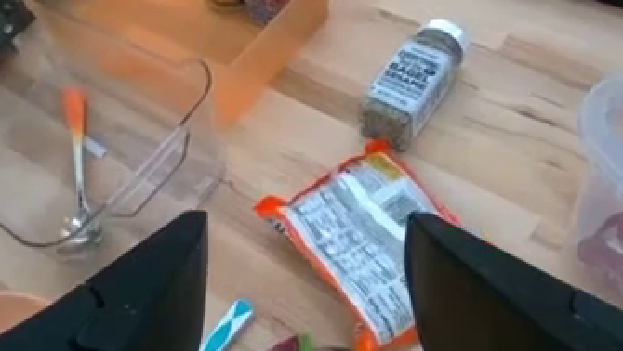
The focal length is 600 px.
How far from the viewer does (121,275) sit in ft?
0.251

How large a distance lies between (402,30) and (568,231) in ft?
0.756

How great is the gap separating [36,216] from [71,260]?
0.058m

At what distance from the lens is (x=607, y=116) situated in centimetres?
31.4

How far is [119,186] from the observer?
491 millimetres

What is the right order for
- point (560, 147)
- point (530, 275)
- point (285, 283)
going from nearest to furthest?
point (530, 275) → point (285, 283) → point (560, 147)

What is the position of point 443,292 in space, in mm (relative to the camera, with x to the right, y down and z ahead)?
(19, 17, 92)

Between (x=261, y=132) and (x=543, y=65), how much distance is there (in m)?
0.243

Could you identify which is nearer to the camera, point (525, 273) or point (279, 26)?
point (525, 273)

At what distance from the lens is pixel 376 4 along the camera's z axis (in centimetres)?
57.8

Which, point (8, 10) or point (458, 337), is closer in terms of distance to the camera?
point (458, 337)

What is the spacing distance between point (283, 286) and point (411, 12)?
0.291 m

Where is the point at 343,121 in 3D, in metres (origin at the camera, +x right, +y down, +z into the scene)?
(0.025, -0.045, 0.507)

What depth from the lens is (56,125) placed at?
1.743 feet

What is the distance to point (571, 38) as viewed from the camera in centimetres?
53.3

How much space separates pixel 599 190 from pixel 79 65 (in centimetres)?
45.8

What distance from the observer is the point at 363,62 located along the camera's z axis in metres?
0.540

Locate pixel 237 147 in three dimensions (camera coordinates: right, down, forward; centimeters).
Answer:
(-6.3, -2.4, 50.2)

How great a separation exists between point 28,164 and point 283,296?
0.852 feet

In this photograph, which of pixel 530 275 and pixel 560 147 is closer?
pixel 530 275

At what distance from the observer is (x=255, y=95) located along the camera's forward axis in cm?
52.6

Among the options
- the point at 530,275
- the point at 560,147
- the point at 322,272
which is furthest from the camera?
the point at 560,147

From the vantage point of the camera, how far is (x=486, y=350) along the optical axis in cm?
8.1
